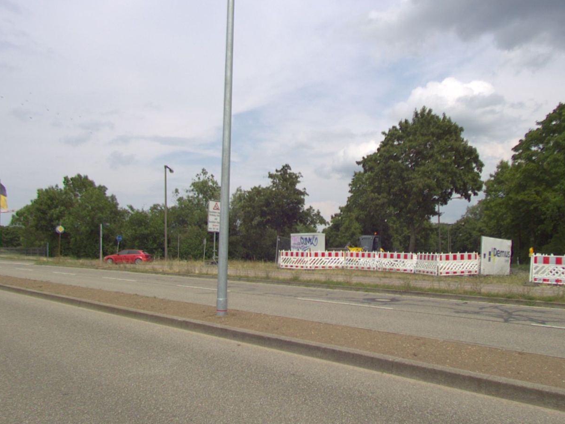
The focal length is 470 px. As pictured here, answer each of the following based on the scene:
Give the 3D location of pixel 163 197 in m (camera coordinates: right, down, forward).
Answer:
(-9.50, -1.13, 37.67)

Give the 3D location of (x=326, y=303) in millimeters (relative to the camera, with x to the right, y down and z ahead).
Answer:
(1121, 2274, 11804)

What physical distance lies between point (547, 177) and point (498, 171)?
23242 millimetres

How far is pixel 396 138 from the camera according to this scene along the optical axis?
4335 centimetres

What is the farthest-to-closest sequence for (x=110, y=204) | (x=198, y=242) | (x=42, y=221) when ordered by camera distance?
(x=110, y=204)
(x=42, y=221)
(x=198, y=242)

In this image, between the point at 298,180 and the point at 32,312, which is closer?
the point at 32,312

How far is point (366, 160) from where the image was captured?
4518 cm

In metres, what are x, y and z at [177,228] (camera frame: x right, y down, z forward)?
(-13.87, 2.20, 61.90)

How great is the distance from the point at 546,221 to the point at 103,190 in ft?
165

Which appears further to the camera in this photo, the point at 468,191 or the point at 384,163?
the point at 384,163

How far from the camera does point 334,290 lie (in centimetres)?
1679

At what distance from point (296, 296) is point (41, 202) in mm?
50709

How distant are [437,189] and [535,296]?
25.5 meters

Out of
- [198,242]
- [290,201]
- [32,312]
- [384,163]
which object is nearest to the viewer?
[32,312]

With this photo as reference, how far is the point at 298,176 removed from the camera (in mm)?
48062

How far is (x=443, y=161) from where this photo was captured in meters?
37.0

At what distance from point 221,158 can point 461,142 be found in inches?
1440

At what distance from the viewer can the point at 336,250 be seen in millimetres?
32345

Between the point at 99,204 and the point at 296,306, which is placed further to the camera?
the point at 99,204

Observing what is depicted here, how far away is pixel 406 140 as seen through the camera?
42.5 meters

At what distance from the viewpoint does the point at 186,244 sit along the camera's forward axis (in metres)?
51.1

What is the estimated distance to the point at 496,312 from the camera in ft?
34.2

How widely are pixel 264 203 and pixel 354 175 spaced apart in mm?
24249
